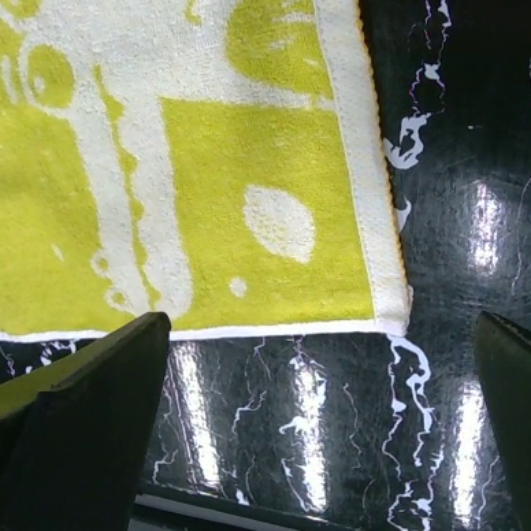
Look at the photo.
Find: distance between gripper tips and the towel near column 130, row 108.
(A) 22cm
(B) 14cm
-> (B) 14cm
